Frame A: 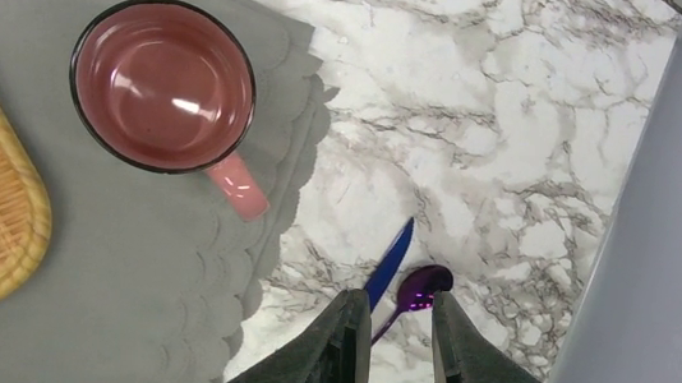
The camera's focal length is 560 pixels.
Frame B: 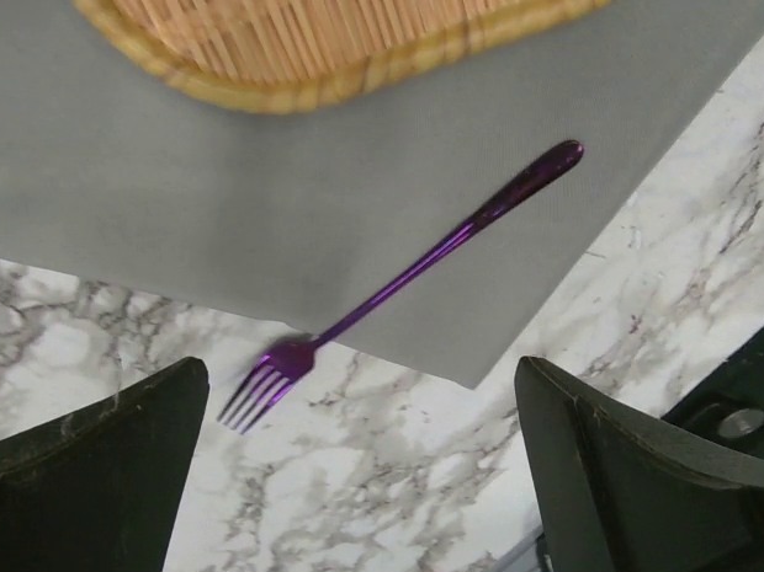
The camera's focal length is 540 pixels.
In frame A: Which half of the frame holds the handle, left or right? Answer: left
